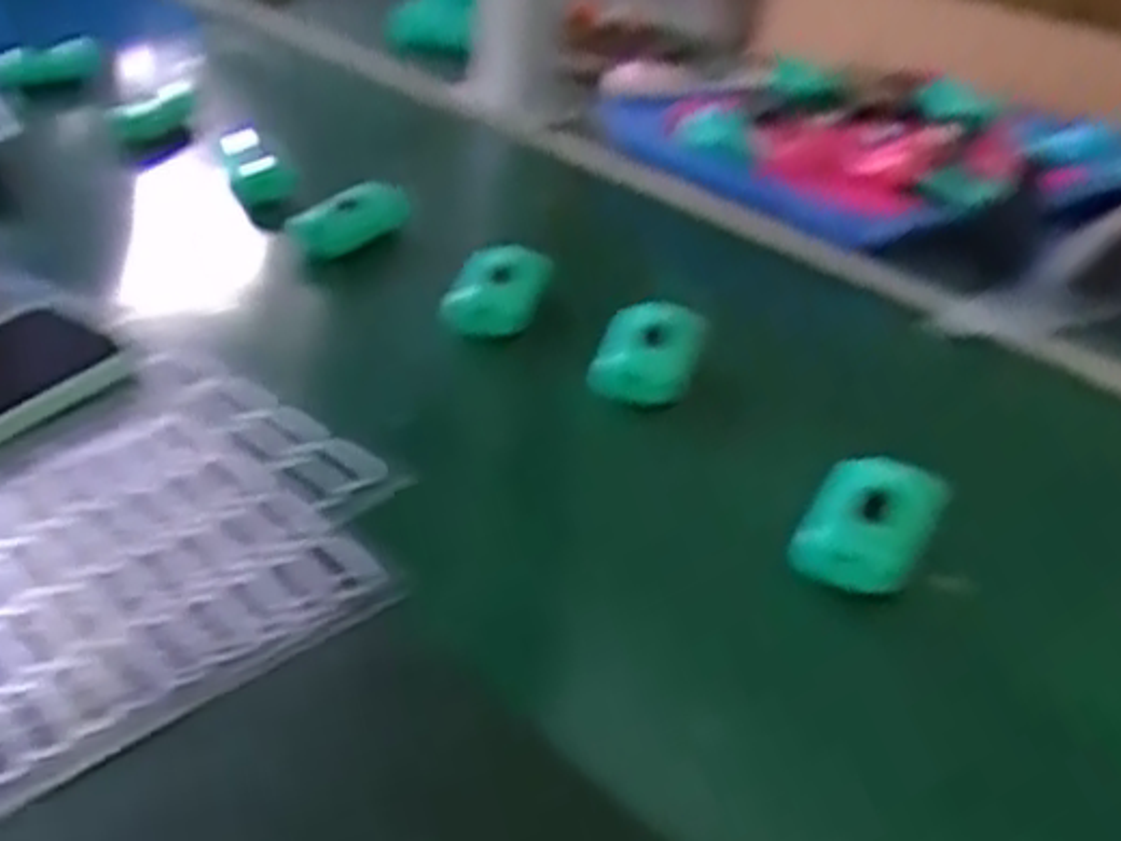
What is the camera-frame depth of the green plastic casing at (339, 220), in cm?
75.4
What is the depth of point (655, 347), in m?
0.604
